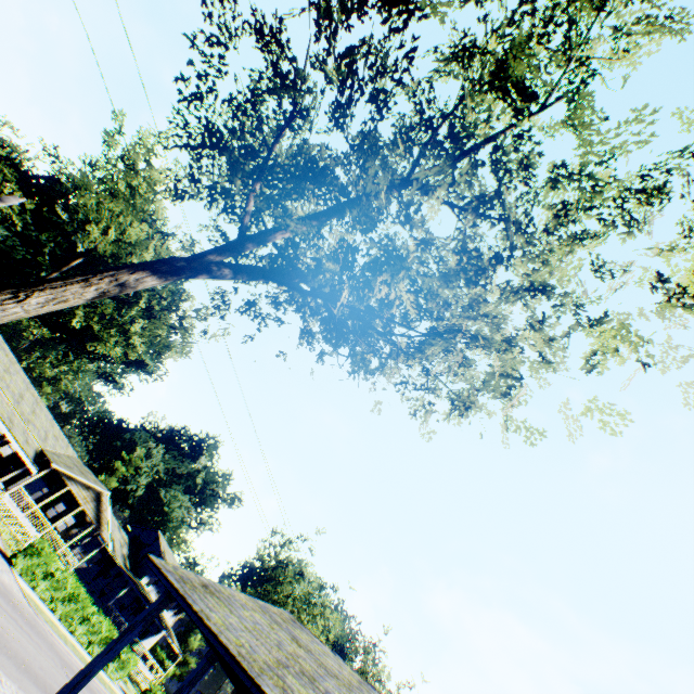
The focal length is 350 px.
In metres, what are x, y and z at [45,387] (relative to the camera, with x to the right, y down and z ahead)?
(-69.14, 9.31, 79.44)

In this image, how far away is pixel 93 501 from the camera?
3331 centimetres

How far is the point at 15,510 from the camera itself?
29031mm

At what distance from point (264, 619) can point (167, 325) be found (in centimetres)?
2661

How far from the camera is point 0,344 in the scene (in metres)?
33.3

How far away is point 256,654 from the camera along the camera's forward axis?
6125mm

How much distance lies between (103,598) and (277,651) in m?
50.9

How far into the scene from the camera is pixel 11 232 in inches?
1799

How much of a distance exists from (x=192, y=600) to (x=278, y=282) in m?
6.87

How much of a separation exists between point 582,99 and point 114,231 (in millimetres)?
30109

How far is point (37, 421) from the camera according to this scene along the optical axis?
112 feet

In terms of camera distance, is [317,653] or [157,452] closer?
[317,653]

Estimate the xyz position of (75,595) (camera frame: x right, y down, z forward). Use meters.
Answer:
(-19.08, 17.48, 24.38)

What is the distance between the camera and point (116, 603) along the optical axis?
4316cm

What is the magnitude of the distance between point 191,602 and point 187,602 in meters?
0.09

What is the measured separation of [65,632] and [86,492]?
12502 mm

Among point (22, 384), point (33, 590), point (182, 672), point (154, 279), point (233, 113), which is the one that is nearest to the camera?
point (233, 113)

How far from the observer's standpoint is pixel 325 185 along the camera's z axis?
778 centimetres

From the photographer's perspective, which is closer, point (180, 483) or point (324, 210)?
point (324, 210)

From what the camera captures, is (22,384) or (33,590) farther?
(22,384)

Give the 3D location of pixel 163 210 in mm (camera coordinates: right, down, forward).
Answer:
(-12886, -9541, 24328)

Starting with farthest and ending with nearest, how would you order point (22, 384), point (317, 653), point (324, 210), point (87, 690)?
point (22, 384) → point (87, 690) → point (317, 653) → point (324, 210)

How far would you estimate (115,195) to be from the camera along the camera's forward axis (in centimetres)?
2888
